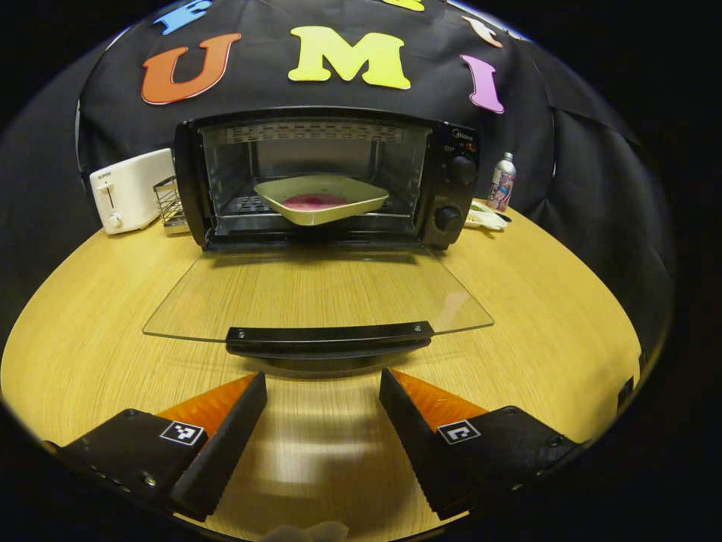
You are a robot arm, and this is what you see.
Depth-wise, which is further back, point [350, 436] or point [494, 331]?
point [494, 331]
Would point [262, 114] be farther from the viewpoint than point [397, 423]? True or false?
true
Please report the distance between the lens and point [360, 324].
20.3 centimeters
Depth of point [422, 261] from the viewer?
29.7 centimeters
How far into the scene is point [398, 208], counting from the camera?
30.6 centimeters
